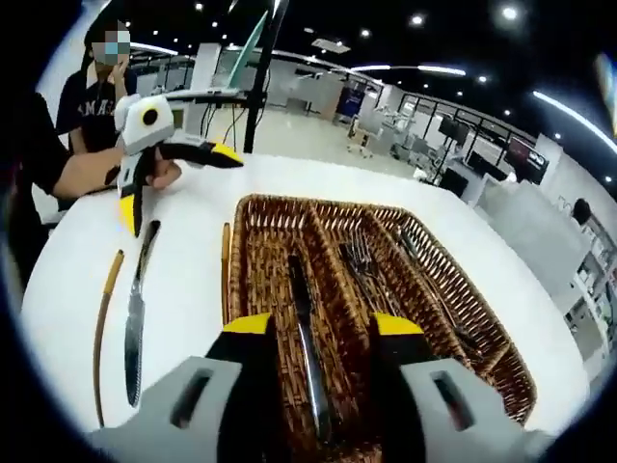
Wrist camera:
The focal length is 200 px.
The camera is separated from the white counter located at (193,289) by 169 mm.
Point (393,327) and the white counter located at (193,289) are 184 mm apart.
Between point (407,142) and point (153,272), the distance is 5296 mm.
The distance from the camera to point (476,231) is 489 mm.
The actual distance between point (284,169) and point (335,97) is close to 5365 mm.
